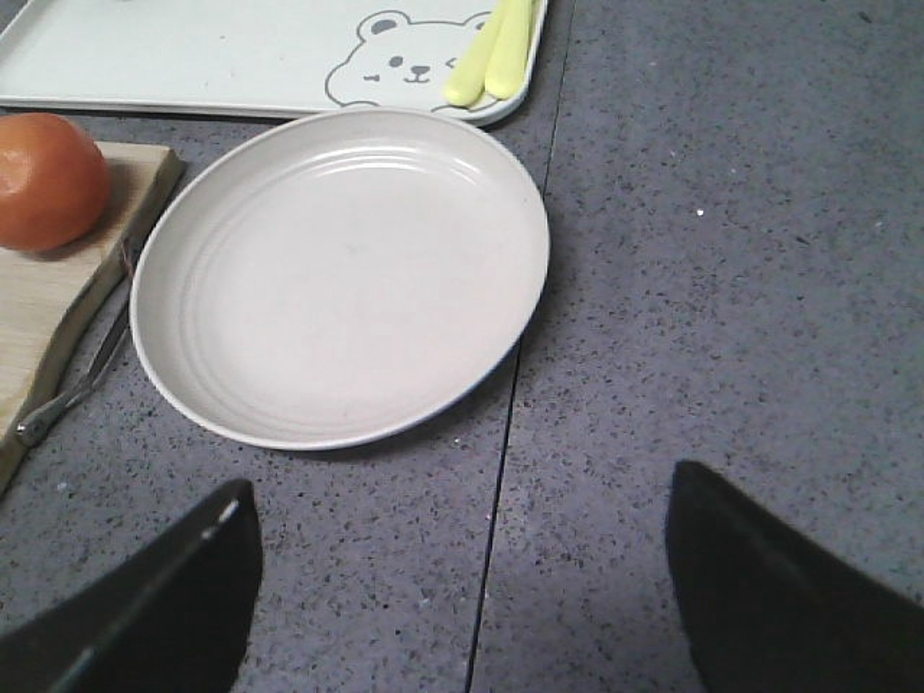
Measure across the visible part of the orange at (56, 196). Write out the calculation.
Physical size ≈ 6.6 cm
Edge pixels: (56, 116), (56, 249)
Size in pixels = 249 - 116 = 133 px
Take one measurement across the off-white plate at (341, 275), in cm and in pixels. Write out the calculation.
Physical size ≈ 19.0 cm
Edge pixels: (148, 374), (533, 182)
Size in pixels = √((533 - 148)² + (374 - 182)²) = 430 px
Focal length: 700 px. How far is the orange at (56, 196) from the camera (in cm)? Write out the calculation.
Depth = focal length · physical size / size in pixels = 700 · 6.6 / 133 = 34.7 cm
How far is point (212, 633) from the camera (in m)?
0.094
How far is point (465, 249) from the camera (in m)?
0.345
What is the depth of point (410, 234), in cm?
35.7
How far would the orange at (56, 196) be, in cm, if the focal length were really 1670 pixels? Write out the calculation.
Depth = focal length · physical size / size in pixels = 1670 · 6.6 / 133 = 82.9 cm
